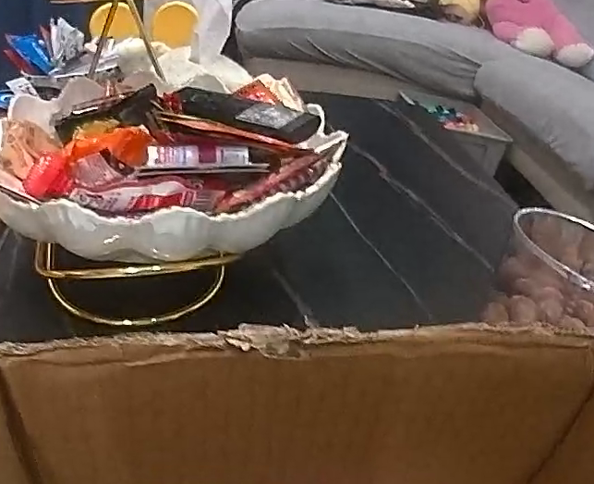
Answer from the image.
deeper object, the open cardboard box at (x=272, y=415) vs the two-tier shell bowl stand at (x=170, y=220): the two-tier shell bowl stand
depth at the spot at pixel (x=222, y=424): 6.8 in
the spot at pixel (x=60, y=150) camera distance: 14.0 in
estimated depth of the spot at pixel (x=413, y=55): 67.9 in
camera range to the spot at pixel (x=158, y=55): 28.2 in
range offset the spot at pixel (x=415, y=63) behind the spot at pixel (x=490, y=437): 59.9 in
